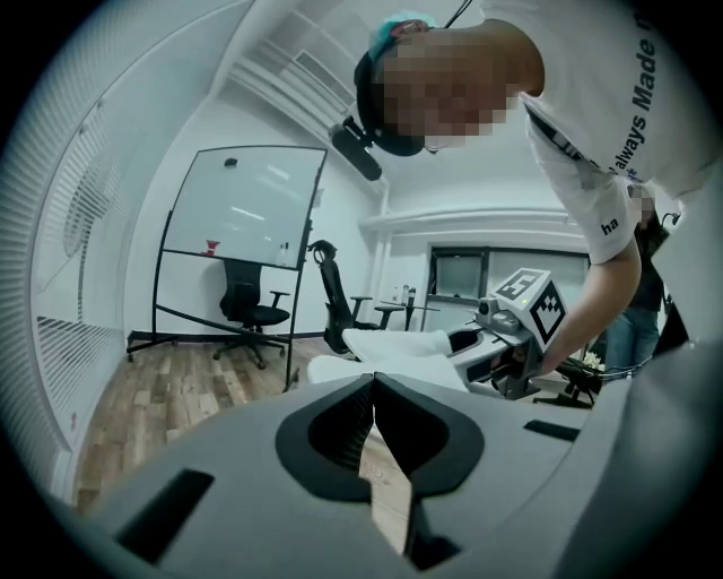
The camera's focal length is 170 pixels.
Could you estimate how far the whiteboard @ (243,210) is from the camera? about 35.4 inches
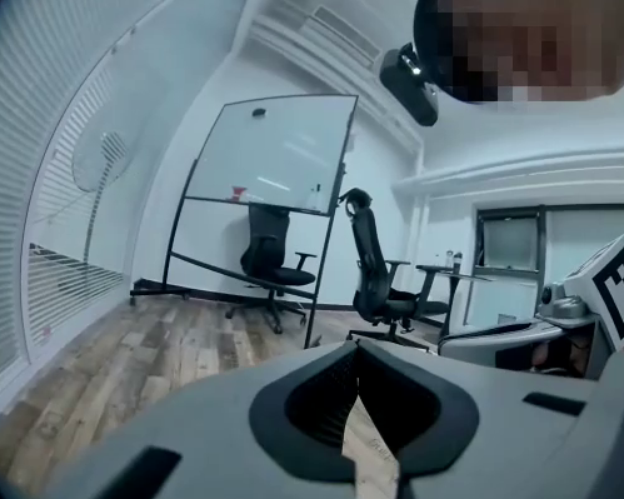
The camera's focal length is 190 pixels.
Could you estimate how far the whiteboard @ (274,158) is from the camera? about 44.5 inches
